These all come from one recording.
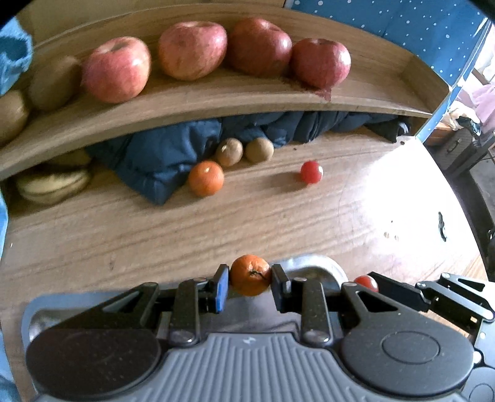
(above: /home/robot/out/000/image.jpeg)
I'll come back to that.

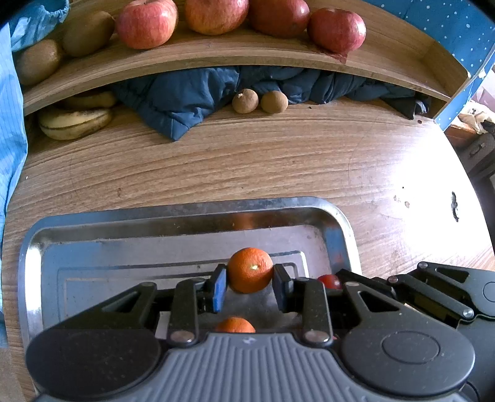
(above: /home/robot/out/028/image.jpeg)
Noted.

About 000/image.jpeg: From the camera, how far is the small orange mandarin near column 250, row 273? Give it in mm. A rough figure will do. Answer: 139
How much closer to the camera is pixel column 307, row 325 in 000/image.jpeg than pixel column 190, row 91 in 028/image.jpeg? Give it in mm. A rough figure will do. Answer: 126
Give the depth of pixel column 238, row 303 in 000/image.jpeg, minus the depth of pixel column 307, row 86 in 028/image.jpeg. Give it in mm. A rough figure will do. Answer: -62
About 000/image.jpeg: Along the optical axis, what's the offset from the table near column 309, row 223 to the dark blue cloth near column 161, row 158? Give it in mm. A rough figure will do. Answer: -32
